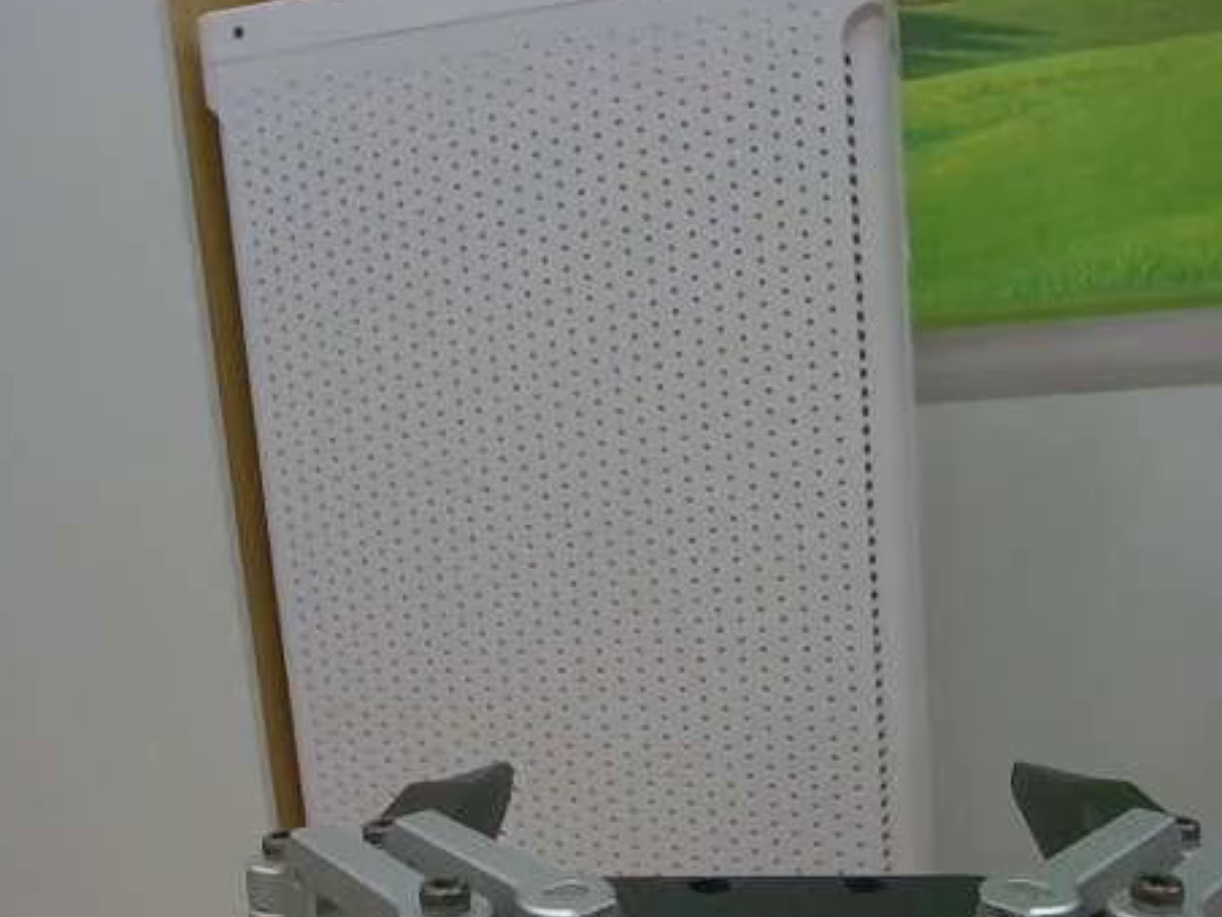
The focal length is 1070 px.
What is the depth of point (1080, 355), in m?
1.208
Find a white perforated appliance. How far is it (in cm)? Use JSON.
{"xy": [571, 201], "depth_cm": 81.4}
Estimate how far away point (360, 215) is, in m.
0.855
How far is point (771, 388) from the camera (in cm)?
80.2
